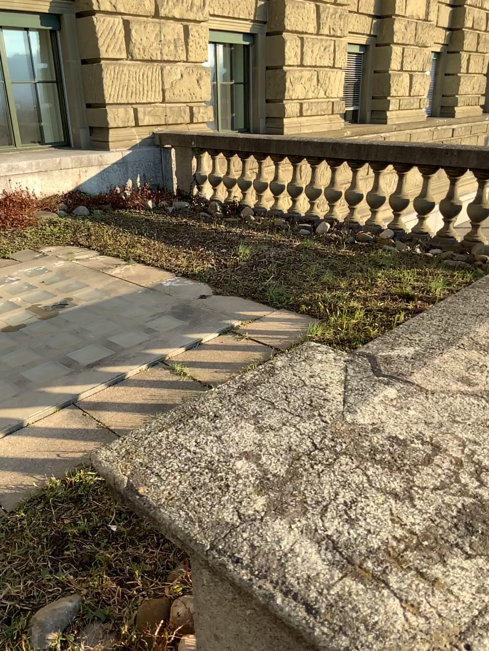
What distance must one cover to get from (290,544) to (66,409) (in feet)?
6.15

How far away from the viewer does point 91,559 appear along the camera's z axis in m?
1.58

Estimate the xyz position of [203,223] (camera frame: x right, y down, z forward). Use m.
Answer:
(-0.37, -0.87, 4.98)

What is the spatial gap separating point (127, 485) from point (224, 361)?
1894mm

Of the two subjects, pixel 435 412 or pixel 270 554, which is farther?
pixel 435 412

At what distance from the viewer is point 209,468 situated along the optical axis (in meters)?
0.71

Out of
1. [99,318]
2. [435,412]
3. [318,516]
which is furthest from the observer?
[99,318]

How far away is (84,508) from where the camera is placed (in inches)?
69.7

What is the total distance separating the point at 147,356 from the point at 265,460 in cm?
202

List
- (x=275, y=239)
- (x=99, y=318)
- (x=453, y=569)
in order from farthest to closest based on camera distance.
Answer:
1. (x=275, y=239)
2. (x=99, y=318)
3. (x=453, y=569)

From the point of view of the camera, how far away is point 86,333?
291 centimetres

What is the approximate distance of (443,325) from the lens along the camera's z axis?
1.11 m

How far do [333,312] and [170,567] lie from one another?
1.89 metres

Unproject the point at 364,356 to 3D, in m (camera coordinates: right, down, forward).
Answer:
(0.22, 0.07, 1.00)

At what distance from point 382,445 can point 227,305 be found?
8.36 feet

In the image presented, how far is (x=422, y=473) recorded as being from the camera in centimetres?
69

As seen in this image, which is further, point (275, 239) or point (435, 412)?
point (275, 239)

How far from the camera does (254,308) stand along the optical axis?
3223 millimetres

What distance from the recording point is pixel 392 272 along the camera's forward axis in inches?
143

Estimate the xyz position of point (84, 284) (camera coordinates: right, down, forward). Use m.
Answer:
(-1.07, -0.23, 3.63)

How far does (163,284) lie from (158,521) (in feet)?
9.83

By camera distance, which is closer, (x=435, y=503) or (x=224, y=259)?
(x=435, y=503)

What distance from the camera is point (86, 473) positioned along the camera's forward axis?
1.91 meters
